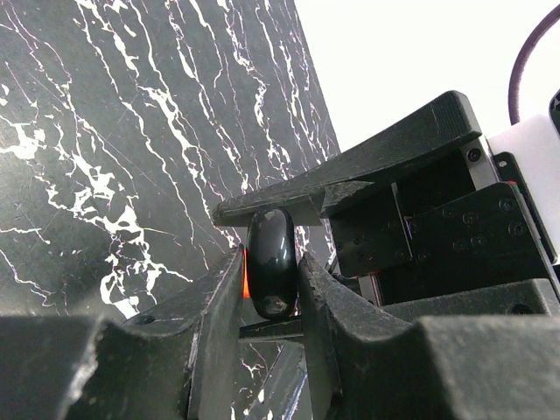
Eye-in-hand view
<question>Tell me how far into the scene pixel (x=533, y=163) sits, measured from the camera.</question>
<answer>roughly 14.0 cm</answer>
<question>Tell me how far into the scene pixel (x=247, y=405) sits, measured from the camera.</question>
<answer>roughly 35.9 cm</answer>
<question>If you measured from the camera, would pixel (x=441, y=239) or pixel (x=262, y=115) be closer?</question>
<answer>pixel (x=441, y=239)</answer>
